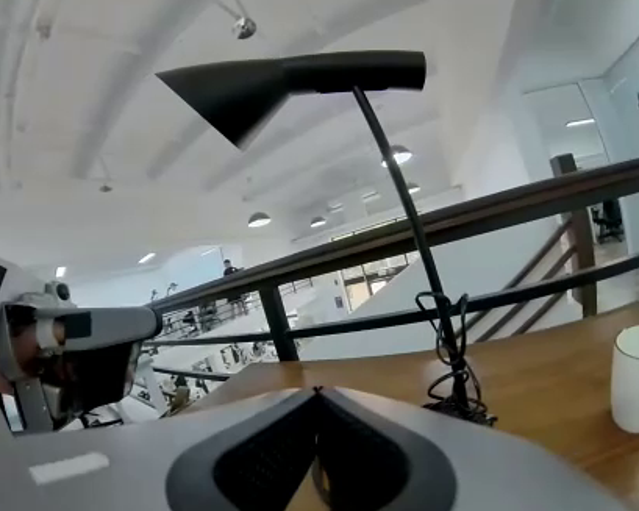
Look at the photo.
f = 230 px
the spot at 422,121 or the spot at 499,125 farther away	spot at 422,121
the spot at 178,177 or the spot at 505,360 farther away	spot at 178,177
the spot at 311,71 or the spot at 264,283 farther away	spot at 264,283
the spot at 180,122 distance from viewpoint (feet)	10.8
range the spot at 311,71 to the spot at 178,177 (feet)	18.3
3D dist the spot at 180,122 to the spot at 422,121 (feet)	16.1
